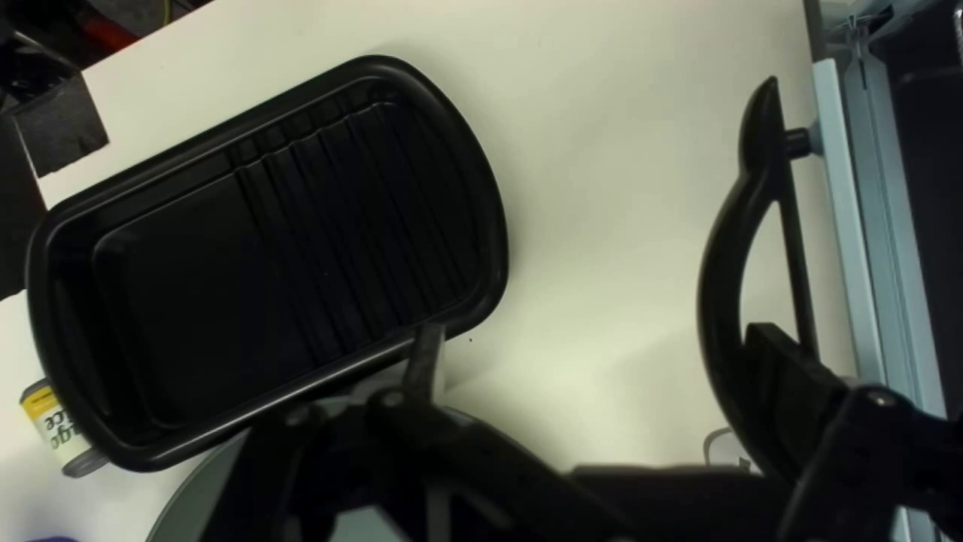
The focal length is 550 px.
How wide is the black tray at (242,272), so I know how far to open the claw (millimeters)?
about 152 millimeters

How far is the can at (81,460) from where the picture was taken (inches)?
about 11.6 inches

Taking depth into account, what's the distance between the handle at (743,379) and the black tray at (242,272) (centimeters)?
about 26.7 centimeters

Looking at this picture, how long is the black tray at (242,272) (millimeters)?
about 258 millimeters

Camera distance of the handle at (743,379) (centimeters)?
about 15.7 centimeters

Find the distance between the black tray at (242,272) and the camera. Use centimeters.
about 31.7 centimeters

